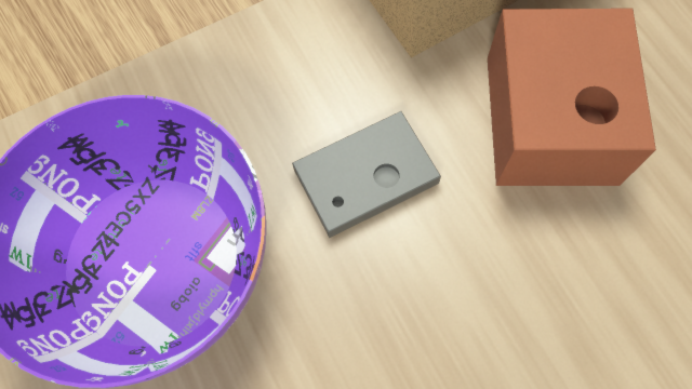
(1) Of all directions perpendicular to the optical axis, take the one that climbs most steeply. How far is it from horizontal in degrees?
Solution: approx. 20 deg
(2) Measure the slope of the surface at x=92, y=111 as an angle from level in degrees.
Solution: approx. 85 deg
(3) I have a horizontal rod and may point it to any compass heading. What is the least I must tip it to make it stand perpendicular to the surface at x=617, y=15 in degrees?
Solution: approx. 90 deg
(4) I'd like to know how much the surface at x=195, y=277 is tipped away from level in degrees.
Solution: approx. 0 deg
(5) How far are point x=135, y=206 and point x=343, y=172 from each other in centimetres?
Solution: approx. 10cm
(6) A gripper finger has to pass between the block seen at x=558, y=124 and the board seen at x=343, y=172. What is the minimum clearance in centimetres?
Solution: approx. 3cm
